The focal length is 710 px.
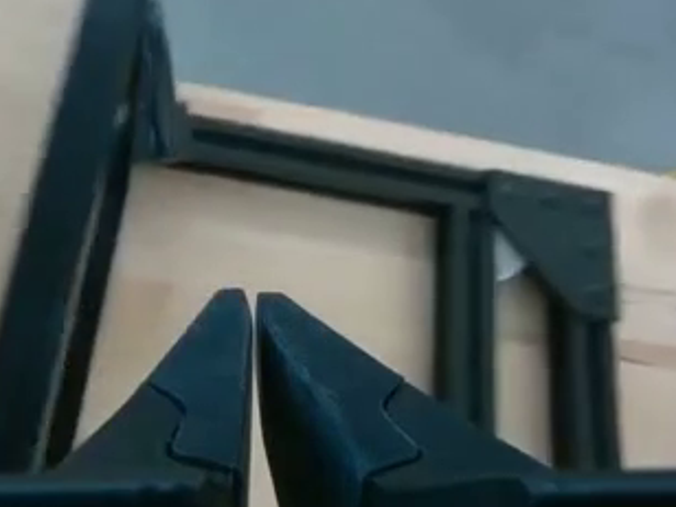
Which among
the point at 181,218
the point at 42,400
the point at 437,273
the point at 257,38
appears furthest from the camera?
the point at 257,38

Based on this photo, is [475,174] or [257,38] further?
[257,38]

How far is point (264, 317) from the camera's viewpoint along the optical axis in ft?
0.309

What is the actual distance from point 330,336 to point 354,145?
0.250 m

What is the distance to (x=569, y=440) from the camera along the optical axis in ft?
1.074

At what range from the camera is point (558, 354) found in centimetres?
34.0

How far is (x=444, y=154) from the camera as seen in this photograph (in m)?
0.352

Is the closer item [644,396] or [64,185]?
[64,185]

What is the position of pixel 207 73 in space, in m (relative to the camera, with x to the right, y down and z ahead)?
(-0.236, -0.325, 1.253)

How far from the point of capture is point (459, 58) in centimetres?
143.8

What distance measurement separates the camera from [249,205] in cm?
31.6

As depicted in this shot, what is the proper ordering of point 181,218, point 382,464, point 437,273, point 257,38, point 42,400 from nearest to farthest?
point 382,464 → point 42,400 → point 181,218 → point 437,273 → point 257,38

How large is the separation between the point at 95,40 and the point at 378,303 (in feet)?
0.720

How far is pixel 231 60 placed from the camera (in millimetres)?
1274

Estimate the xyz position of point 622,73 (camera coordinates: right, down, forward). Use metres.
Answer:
(0.571, -0.372, 1.563)

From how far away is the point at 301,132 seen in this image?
327 mm

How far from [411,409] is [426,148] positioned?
11.29 inches

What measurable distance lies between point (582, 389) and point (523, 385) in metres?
0.023

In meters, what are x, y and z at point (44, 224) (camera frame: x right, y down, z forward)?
(-0.048, -0.004, 0.111)

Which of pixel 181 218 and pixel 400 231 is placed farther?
pixel 400 231

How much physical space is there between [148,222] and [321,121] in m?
0.095

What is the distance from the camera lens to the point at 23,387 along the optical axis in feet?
0.333

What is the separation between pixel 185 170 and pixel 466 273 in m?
0.130
